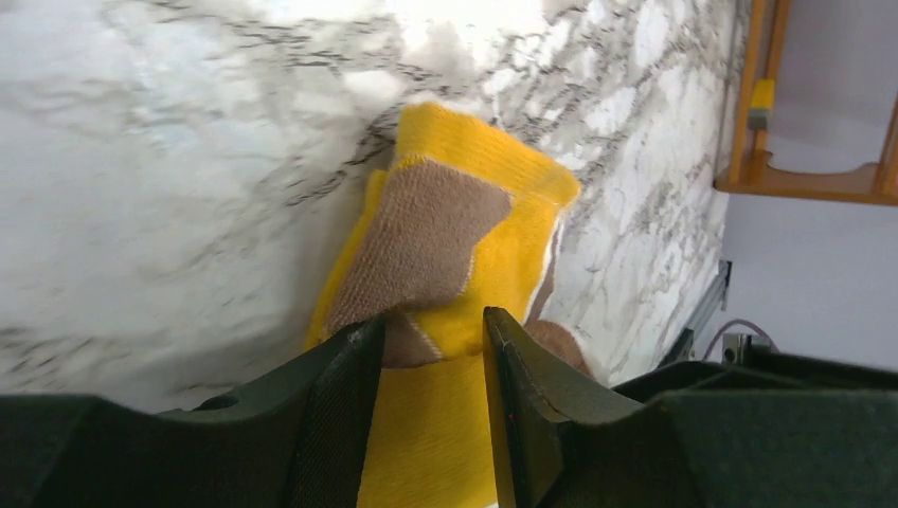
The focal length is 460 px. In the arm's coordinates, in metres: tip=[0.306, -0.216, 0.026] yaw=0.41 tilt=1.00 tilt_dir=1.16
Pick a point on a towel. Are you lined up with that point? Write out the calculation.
Towel: pixel (450, 253)
Where the gripper would land if lowered vertically: (426, 315)
Offset right in the image ≈ 0.003 m
Offset up in the image ≈ 0.022 m
Image right, in the arm's axes = (cos(yaw), sin(yaw)) = (cos(0.41), sin(0.41)) = (0.917, 0.399)
Image up, in the arm's axes = (-sin(yaw), cos(yaw)) = (-0.399, 0.917)
Move = offset right · image right + offset up · image up = 0.003 · (0.917, 0.399) + 0.022 · (-0.399, 0.917) = (-0.006, 0.021) m
Target = tip + move = (0.306, -0.216) + (-0.006, 0.021) = (0.300, -0.195) m
Distance to move = √((-0.006)² + 0.021²) = 0.022 m
Lined up (within 0.02 m)? 0.022 ≥ 0.02, so no
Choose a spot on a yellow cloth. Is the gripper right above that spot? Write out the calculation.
Yellow cloth: pixel (428, 463)
Where the gripper would land if lowered vertically: (426, 315)
Offset right in the image ≈ -0.015 m
Offset up in the image ≈ -0.040 m
Image right, in the arm's axes = (cos(yaw), sin(yaw)) = (cos(0.41), sin(0.41)) = (0.917, 0.399)
Image up, in the arm's axes = (-sin(yaw), cos(yaw)) = (-0.399, 0.917)
Move = offset right · image right + offset up · image up = -0.015 · (0.917, 0.399) + (-0.040) · (-0.399, 0.917) = (0.002, -0.043) m
Target = tip + move = (0.306, -0.216) + (0.002, -0.043) = (0.308, -0.259) m
Distance to move = √(0.002² + (-0.043)²) = 0.043 m
Lined up (within 0.02 m)? 0.043 ≥ 0.02, so no
